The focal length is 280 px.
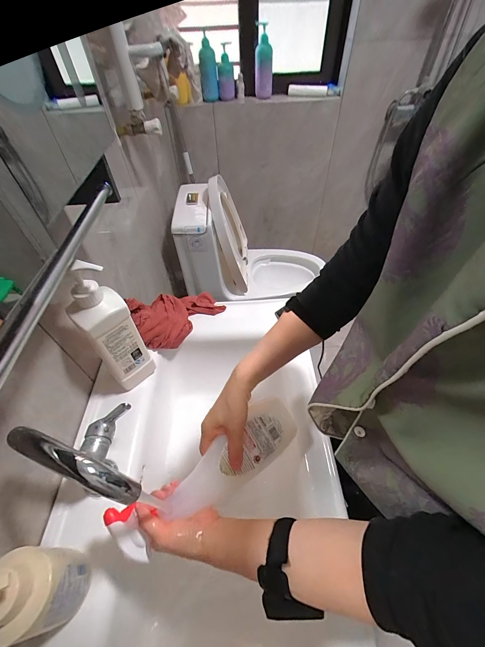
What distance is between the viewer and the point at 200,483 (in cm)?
41.4

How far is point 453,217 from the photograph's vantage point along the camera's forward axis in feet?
0.62

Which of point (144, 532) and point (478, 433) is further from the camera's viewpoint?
point (144, 532)

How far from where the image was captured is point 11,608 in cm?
27.8

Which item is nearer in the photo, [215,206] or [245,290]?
[215,206]

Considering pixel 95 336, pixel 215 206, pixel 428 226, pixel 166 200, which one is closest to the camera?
pixel 428 226

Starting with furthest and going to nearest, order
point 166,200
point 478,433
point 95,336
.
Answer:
point 166,200
point 95,336
point 478,433

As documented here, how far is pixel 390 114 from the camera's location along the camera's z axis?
129.6 centimetres

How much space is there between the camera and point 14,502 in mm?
381

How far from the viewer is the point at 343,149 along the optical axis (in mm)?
1454

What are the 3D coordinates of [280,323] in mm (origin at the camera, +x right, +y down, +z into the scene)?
(60, 0, 437)

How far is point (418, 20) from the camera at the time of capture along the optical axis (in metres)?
1.09

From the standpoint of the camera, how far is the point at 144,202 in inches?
45.24

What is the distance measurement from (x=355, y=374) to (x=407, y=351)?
0.468ft

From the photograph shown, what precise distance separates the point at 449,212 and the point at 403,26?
1.50m

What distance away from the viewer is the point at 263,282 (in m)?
1.53

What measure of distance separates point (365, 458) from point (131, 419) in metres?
0.44

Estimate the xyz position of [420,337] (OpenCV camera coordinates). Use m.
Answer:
(0.101, 0.008, 0.159)

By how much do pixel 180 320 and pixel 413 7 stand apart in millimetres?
1478

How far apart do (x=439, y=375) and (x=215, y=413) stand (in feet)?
1.06

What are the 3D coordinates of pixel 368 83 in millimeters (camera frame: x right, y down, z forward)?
(565, -1074, 1253)

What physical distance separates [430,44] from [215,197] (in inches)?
43.36

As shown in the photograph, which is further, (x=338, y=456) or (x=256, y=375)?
(x=256, y=375)
